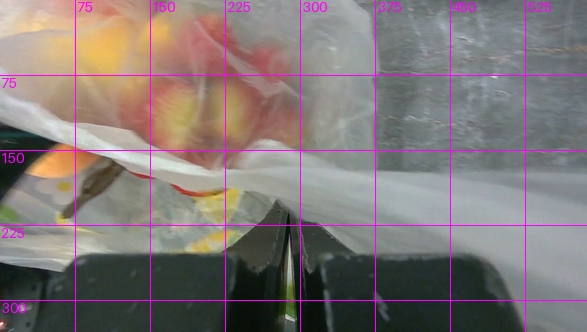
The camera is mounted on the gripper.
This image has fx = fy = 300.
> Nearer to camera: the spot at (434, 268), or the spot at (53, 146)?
spot at (434, 268)
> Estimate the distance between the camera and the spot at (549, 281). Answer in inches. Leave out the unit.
6.5
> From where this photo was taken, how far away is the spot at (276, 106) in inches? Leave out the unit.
8.3
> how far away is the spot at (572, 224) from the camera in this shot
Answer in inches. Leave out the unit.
6.5
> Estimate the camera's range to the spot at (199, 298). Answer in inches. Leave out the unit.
1.2
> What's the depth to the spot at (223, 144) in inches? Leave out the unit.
7.8
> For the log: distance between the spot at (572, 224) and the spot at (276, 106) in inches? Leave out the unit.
7.4
